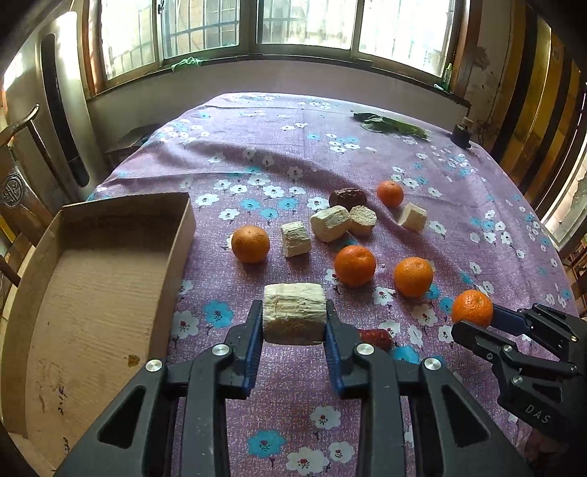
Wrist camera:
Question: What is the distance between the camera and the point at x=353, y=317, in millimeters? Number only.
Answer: 167

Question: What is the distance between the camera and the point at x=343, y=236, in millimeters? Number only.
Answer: 218

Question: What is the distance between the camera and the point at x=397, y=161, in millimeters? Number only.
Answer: 335

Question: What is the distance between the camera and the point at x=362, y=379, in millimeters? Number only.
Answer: 66

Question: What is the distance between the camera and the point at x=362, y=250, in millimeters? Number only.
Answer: 177

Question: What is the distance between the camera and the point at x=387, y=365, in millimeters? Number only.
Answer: 67

